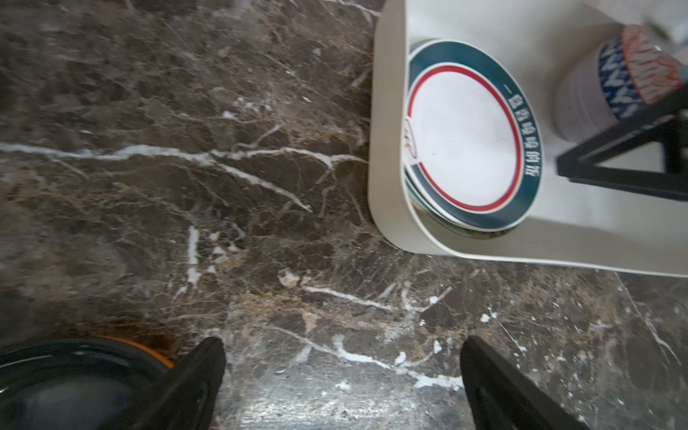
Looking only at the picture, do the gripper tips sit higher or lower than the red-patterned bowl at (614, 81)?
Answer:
lower
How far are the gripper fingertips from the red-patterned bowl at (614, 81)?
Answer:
roughly 358 millimeters
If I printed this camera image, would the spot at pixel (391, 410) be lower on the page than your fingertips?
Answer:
yes
